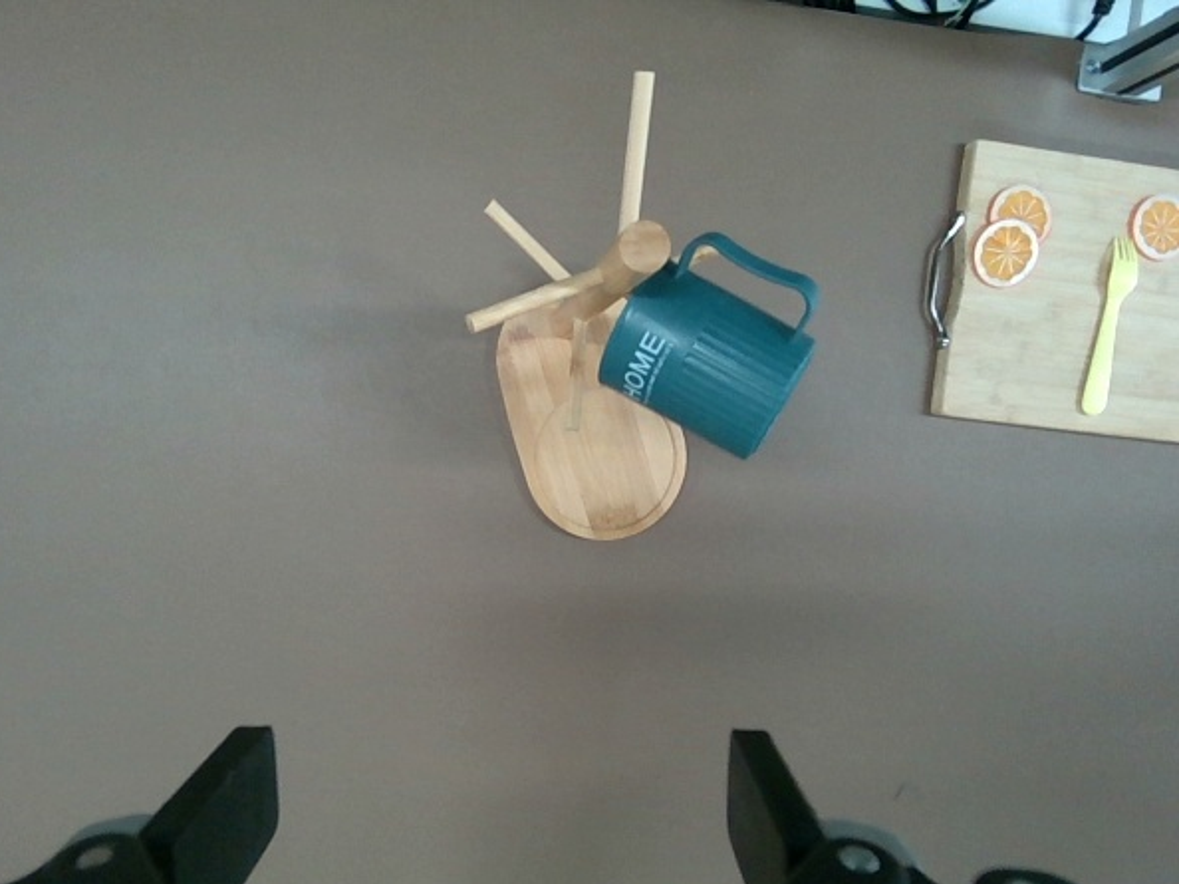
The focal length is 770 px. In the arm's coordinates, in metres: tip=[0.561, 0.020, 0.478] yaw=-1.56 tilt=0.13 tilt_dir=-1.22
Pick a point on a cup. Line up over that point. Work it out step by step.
Cup: at (713, 362)
Spot straight below the gripper: (466, 536)
Gap right in the image ≈ 0.126 m
Gap up in the image ≈ 0.114 m
Image right, in the arm's axes = (cos(yaw), sin(yaw)) = (cos(-1.56), sin(-1.56)) = (0.011, -1.000)
Image up, in the arm's axes = (-sin(yaw), cos(yaw)) = (1.000, 0.011)
Move = gap right · image right + gap up · image up = 0.126 · (0.011, -1.000) + 0.114 · (1.000, 0.011) = (0.115, -0.125) m
Target = tip + move = (0.561, 0.020) + (0.115, -0.125) = (0.676, -0.105) m
Distance to move = √(0.115² + (-0.125)²) = 0.170 m
Lined up already (within 0.02 m)? 0.170 ≥ 0.02, so no
